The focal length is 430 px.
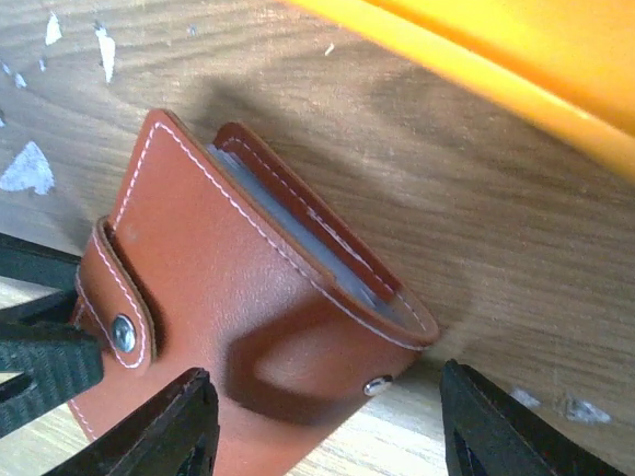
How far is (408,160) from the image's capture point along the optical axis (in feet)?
0.297

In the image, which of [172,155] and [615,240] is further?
[172,155]

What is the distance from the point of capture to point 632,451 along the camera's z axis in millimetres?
81

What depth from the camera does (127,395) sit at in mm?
119

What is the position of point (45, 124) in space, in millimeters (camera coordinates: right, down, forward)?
(-90, -38, 144)

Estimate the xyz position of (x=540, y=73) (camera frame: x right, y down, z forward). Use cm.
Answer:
(4.0, -2.9, 7.5)

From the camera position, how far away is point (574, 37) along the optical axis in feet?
0.236

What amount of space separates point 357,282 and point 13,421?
91 mm

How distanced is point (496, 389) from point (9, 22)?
0.583 feet

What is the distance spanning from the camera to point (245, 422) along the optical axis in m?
0.101

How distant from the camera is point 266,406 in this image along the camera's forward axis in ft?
0.317

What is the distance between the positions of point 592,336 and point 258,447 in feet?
0.255

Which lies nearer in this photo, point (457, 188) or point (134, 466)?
point (134, 466)

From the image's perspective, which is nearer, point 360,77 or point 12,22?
point 360,77

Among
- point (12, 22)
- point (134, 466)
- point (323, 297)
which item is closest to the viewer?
point (134, 466)

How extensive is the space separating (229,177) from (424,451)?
0.079m

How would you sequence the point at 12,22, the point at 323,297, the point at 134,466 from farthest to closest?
the point at 12,22 → the point at 323,297 → the point at 134,466

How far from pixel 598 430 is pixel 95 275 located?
0.401 feet

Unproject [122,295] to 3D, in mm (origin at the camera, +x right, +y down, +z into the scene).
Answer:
(-49, 15, 108)

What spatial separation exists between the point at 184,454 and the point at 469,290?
0.215 ft

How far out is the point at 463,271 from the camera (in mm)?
90

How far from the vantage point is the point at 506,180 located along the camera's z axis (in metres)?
0.082

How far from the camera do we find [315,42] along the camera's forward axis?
9.5cm
